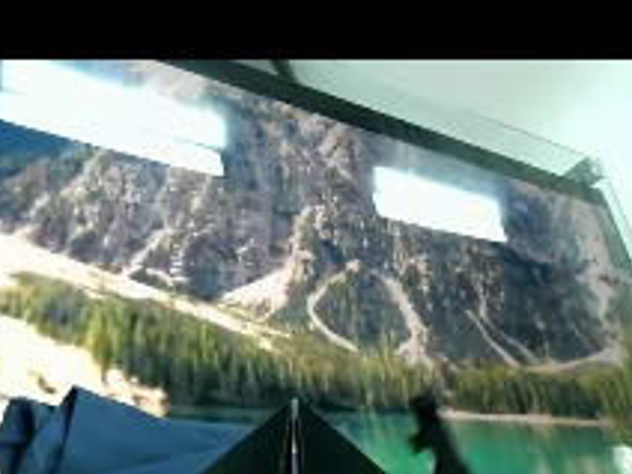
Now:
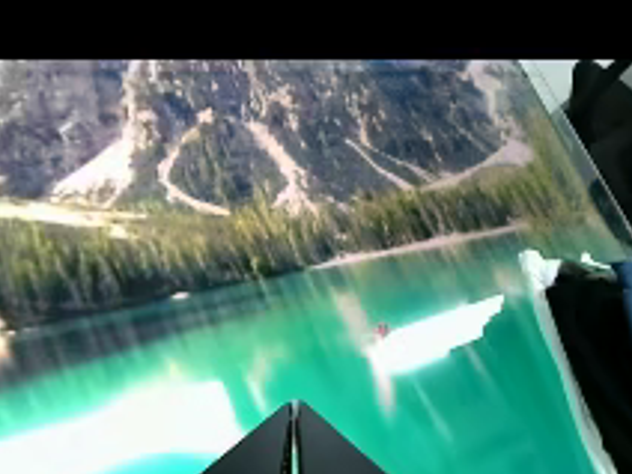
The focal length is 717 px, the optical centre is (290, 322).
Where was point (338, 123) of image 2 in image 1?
[463, 295]
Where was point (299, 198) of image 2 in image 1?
[418, 351]
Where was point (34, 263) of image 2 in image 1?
[198, 354]
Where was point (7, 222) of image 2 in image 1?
[183, 315]
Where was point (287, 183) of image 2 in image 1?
[410, 336]
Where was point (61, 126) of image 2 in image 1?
[238, 248]
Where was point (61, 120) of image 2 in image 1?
[239, 244]
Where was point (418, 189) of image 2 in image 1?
[523, 368]
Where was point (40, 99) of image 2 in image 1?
[227, 224]
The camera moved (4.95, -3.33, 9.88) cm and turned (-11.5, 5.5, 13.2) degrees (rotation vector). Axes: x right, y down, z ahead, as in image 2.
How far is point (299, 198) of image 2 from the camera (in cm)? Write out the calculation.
Same point in image 1: (418, 351)
Lens distortion: small
With the camera's turn undone = (418, 351) rotated by (11.5, -5.5, -13.2) degrees = (336, 185)
Shift in x = 336 - 299 = 37 px
Pixels from centre = 336 - 290 = 46 px
Depth = (focal length · move right - pixels from centre · move ahead) / shift = (717 · 4.95 - 46 · 9.88) / 37 = (3549.15 - 454.48) / 37 = 3094.67 / 37 = 83.6 cm
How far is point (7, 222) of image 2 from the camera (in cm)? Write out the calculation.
Same point in image 1: (183, 315)
Lens distortion: small
With the camera's turn undone = (183, 315) rotated by (11.5, -5.5, -13.2) degrees = (93, 203)
Shift in x = 93 - 7 = 86 px
Pixels from centre = 93 - 290 = -197 px
Depth = (focal length · move right - pixels from centre · move ahead) / shift = (717 · 4.95 - (-197) · 9.88) / 86 = (3549.15 - (-1946.36)) / 86 = 5495.51 / 86 = 63.9 cm
